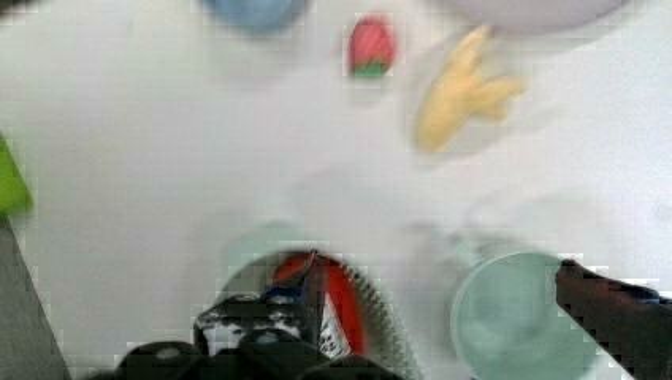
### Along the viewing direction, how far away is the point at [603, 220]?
About 18.4in.

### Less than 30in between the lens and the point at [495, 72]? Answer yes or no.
Yes

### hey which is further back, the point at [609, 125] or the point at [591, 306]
the point at [609, 125]

